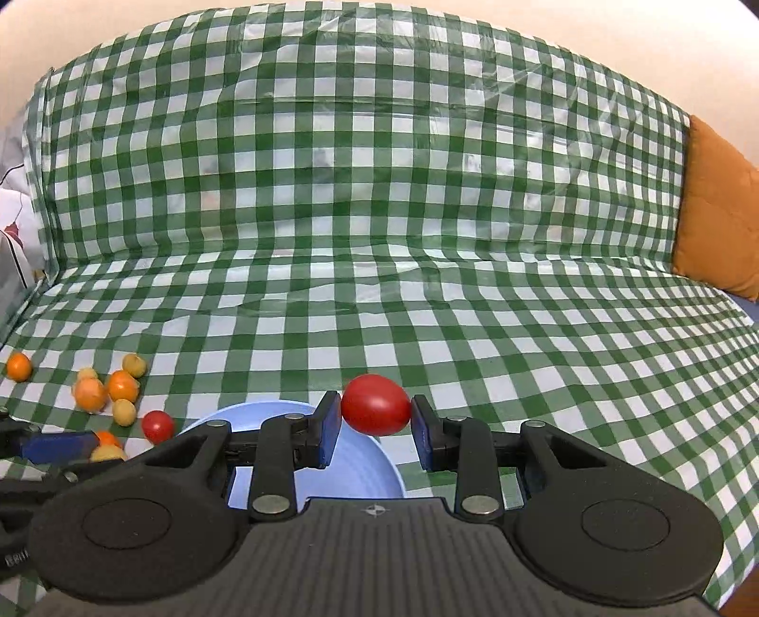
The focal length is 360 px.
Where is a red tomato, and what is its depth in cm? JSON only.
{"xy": [375, 406], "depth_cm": 13.2}
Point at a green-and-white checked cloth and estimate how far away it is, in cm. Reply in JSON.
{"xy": [285, 202], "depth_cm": 53.5}
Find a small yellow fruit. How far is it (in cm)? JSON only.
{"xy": [124, 414], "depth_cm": 27.6}
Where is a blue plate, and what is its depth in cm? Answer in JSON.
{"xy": [359, 472], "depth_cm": 27.0}
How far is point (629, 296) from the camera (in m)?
0.547
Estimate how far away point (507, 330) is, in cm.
44.2
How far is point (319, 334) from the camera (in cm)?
40.8
